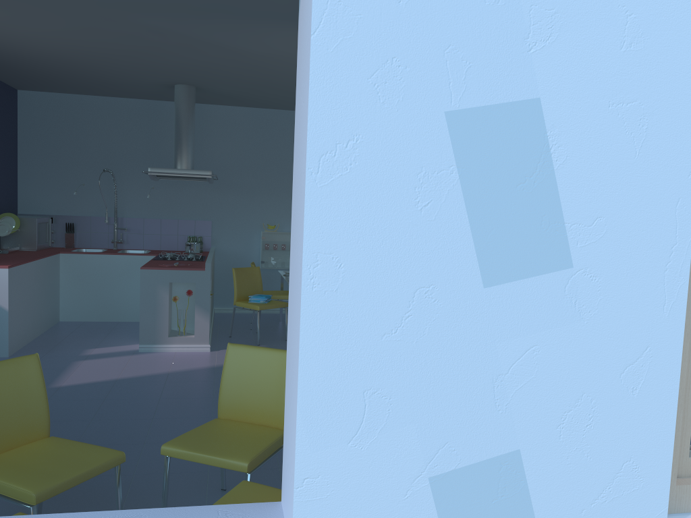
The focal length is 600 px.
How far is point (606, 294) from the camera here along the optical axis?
113cm

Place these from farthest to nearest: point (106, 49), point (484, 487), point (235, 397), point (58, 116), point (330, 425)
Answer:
point (58, 116), point (106, 49), point (235, 397), point (484, 487), point (330, 425)

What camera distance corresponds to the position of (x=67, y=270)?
639 centimetres

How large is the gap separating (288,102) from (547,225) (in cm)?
600

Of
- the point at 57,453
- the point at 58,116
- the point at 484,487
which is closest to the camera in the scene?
the point at 484,487

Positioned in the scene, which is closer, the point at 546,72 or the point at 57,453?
the point at 546,72

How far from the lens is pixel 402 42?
1.02 meters

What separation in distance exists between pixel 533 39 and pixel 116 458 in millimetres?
2007

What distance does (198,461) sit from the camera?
7.49 ft

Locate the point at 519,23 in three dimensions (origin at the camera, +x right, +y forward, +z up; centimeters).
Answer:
(31, 105, 41)

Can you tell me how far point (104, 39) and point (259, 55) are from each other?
3.74 feet

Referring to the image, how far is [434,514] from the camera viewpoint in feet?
3.63

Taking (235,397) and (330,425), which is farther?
(235,397)

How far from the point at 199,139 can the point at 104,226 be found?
1492mm

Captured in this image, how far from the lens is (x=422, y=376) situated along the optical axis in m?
1.08

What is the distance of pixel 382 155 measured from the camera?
1026 millimetres

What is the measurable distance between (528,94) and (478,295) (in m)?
0.37

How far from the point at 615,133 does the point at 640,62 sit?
14 cm

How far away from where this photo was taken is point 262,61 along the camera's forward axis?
15.9 feet

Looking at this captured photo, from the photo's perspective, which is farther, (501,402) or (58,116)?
(58,116)

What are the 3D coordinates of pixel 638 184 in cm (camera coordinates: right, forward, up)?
(55, 113, 14)

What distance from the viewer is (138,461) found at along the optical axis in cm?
306

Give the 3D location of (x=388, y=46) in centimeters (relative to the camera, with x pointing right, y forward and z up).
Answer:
(7, 101, 36)
